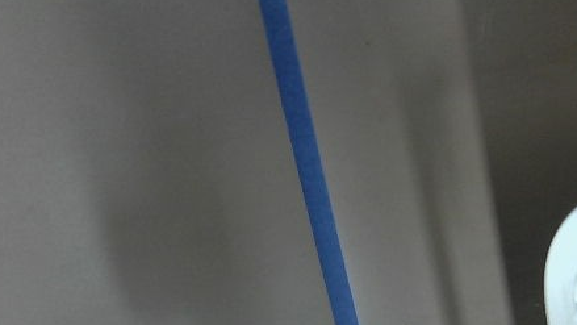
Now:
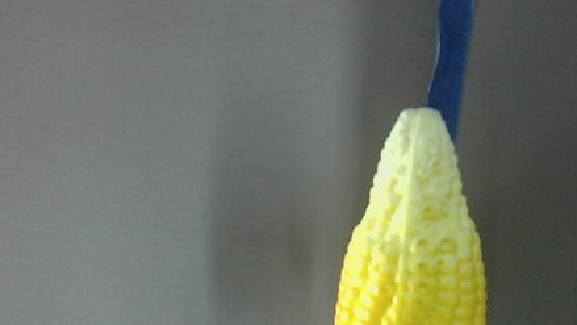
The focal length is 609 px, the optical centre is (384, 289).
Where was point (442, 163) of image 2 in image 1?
out of view
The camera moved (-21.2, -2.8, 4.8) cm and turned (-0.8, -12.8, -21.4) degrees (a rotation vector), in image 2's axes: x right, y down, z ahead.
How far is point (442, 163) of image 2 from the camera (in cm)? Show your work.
In image 1: out of view, so can't triangulate
Estimated depth ~ 16.3 cm
